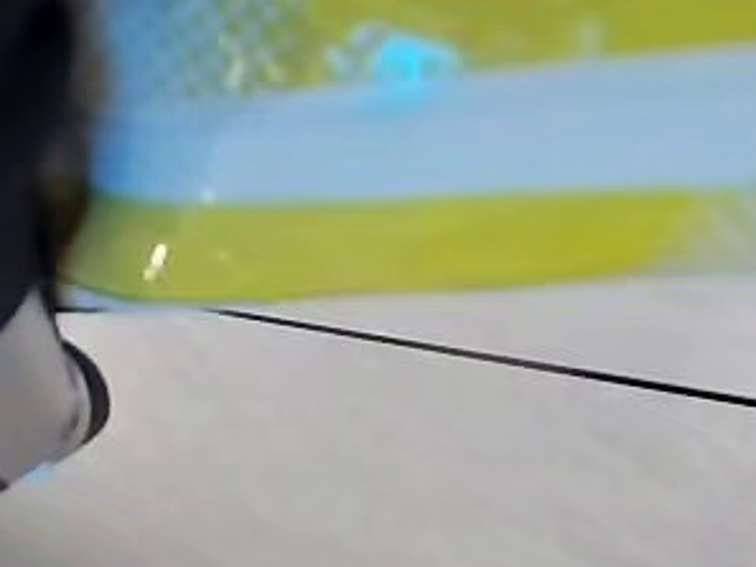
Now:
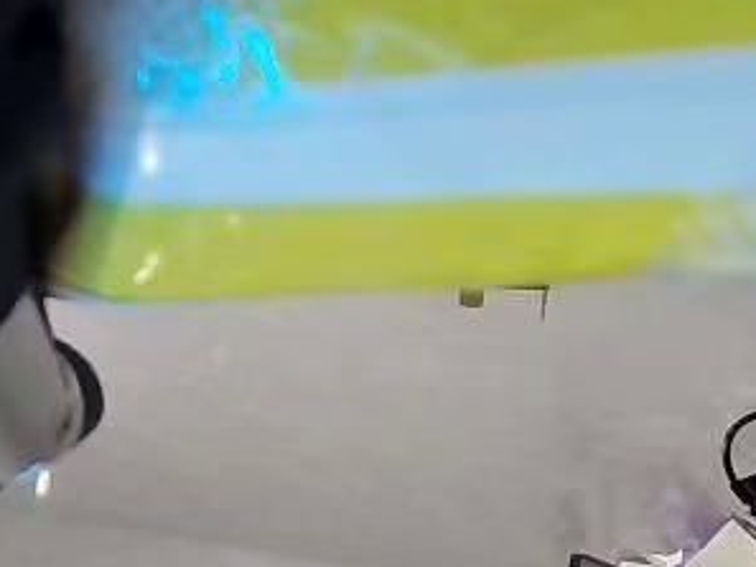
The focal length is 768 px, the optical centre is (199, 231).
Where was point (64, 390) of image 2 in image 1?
on the gripper
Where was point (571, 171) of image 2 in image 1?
moved
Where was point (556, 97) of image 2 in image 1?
moved
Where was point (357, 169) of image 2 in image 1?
moved
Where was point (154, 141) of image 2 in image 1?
moved
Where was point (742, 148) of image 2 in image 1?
moved
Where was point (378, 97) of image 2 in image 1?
moved
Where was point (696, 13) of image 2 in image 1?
moved
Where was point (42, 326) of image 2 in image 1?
on the gripper
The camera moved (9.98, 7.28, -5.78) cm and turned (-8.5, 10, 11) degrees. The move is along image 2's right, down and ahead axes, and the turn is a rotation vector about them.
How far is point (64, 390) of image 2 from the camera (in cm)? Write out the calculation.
Same point in image 1: it moves with the camera, so can't triangulate
Estimated depth ≈ 11.5 cm
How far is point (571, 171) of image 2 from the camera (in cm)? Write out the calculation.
Same point in image 1: it moved, so can't triangulate
Estimated depth ≈ 7.8 cm
